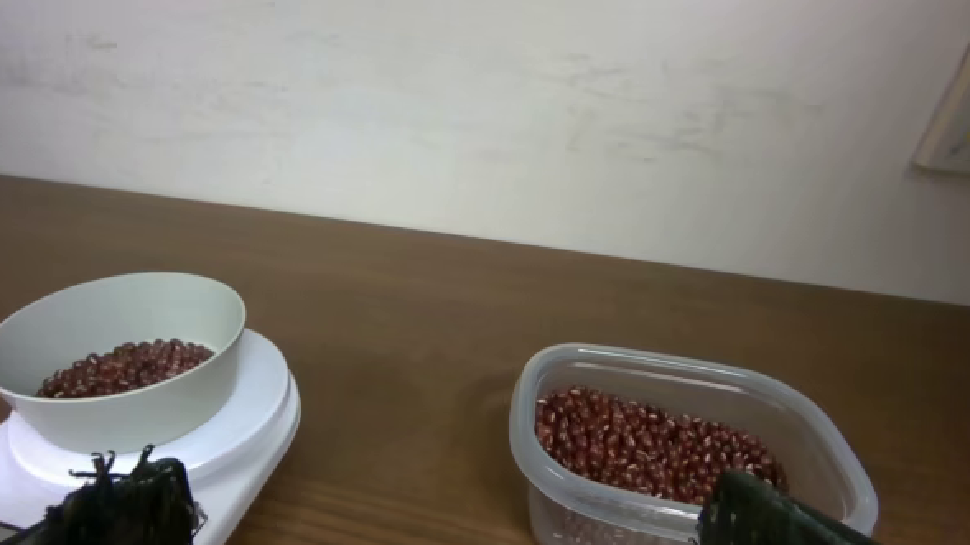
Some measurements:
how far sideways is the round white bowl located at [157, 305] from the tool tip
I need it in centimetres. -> left 18.6
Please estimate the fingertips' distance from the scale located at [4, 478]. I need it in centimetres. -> 28.7
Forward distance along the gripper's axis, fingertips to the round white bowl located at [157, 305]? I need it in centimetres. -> 22.3
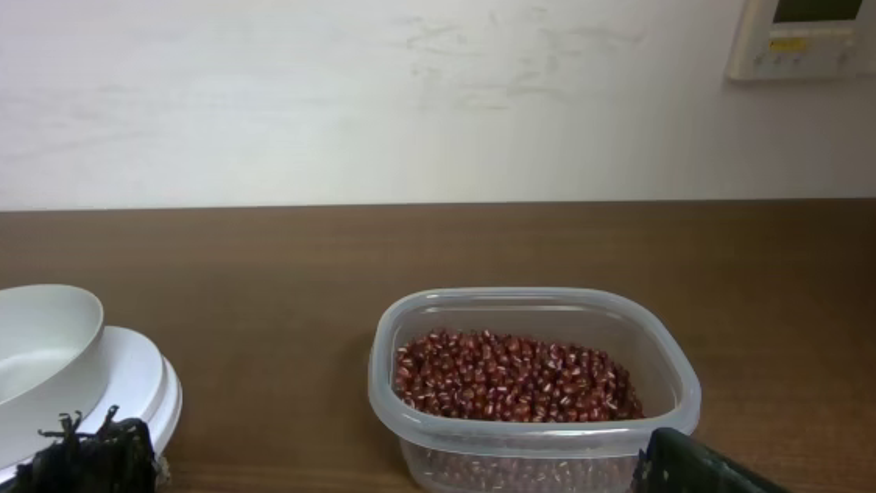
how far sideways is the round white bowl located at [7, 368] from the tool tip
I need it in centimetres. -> left 24.6
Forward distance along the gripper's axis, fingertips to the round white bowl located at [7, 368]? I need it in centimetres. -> 18.1
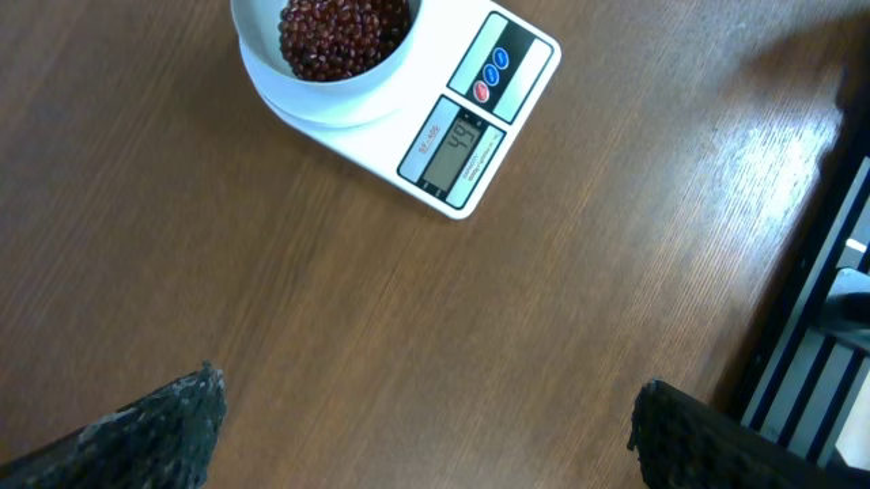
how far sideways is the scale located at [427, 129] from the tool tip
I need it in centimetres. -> left 0.6
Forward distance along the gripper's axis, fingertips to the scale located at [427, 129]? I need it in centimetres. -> 25.4
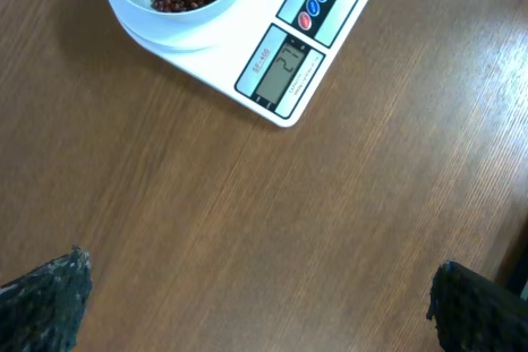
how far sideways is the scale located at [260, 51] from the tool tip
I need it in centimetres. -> left 0.6
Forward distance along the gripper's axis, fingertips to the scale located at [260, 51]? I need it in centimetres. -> 25.5
